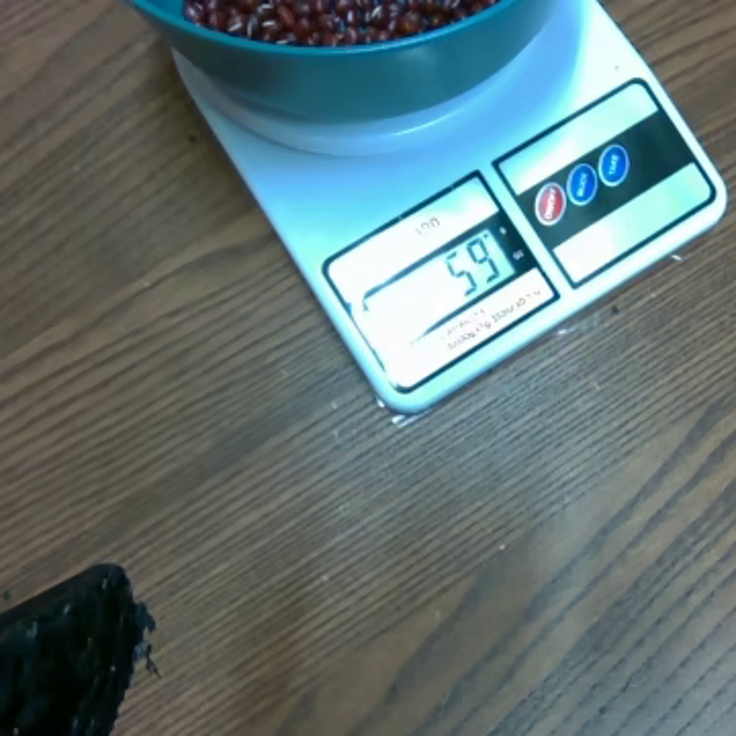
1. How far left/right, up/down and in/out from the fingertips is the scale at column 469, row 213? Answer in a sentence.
You'd move 0.2 cm to the right, 1.8 cm up and 16.8 cm forward.
